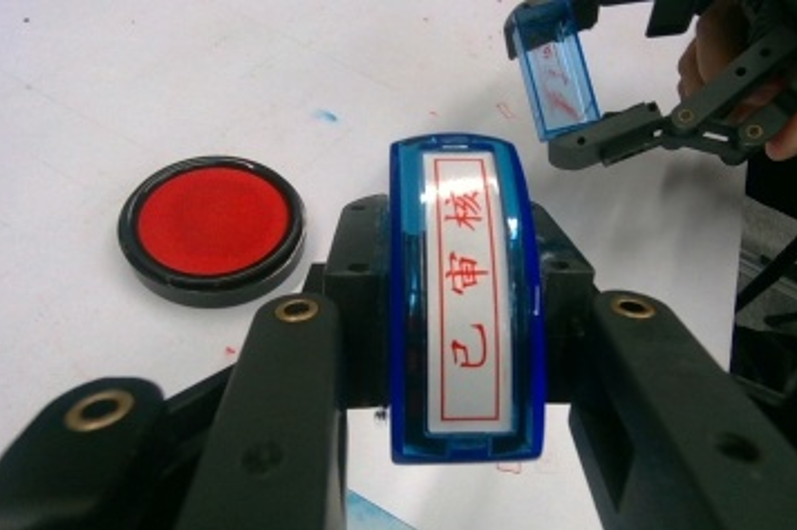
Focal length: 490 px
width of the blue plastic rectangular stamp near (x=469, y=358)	1 inch
